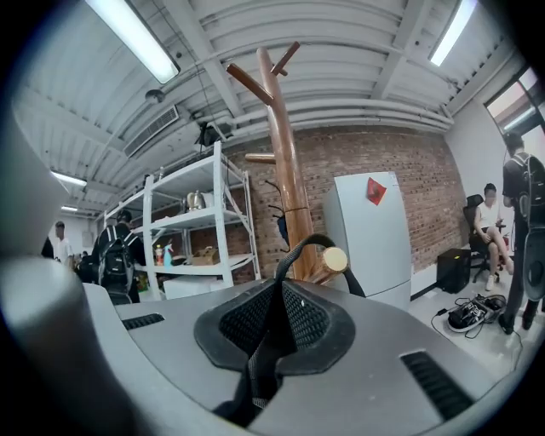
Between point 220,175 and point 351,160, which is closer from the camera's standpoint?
point 220,175

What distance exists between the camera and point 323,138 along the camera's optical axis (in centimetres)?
149.6

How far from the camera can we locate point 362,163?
4.535 ft

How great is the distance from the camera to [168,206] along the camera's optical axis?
5.462ft

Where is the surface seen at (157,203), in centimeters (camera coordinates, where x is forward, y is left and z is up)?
(152.5, 178.8, 19.9)

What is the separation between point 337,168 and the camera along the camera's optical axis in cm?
142.7

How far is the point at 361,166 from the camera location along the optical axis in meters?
1.381

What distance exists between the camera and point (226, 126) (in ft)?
4.681

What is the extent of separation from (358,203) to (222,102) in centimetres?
191.8

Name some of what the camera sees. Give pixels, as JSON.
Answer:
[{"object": "short round-ended peg", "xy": [334, 257]}]

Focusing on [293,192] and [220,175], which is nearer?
[293,192]

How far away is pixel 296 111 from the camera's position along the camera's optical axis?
1241mm

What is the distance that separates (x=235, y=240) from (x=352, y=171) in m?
1.663

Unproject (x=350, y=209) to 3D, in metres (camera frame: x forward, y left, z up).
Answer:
(0.770, -0.481, 0.053)

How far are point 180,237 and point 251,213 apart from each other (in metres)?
1.109

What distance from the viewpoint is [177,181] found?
1075 millimetres

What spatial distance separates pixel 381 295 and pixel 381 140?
1.938m

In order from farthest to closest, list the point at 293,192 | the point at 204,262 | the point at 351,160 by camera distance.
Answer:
the point at 351,160 > the point at 204,262 > the point at 293,192
